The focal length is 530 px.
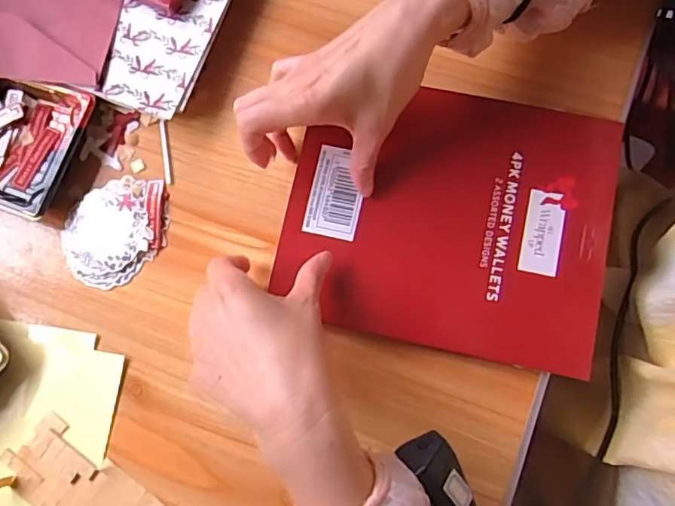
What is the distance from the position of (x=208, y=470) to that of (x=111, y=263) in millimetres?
179

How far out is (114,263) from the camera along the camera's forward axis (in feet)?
1.403

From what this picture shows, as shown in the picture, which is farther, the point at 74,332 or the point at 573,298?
the point at 74,332

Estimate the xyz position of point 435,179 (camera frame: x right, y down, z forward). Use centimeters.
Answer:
(7.3, -5.5, 40.0)

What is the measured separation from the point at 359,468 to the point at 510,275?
7.07 inches

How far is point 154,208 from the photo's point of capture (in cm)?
43.6

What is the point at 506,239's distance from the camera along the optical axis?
1.272ft

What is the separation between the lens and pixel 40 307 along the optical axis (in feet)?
1.406

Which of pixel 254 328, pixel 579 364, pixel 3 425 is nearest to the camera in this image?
pixel 254 328

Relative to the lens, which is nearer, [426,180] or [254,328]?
[254,328]

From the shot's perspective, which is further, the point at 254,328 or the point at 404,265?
the point at 404,265

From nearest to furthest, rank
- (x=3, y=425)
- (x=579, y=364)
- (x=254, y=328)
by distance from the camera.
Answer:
(x=254, y=328) < (x=579, y=364) < (x=3, y=425)

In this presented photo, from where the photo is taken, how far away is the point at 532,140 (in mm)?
399

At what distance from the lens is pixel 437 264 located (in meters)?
0.391

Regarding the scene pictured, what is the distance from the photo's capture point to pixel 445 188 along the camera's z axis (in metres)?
0.399

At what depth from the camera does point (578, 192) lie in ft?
1.282

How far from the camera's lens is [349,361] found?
0.394m

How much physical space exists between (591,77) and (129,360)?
426mm

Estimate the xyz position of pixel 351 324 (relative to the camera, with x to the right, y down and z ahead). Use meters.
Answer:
(0.010, 0.052, 0.390)

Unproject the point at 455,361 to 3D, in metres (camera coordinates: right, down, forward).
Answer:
(0.086, 0.079, 0.387)

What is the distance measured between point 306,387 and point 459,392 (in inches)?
5.87

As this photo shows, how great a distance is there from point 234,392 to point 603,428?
299 millimetres

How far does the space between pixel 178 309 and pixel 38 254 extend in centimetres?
13.2
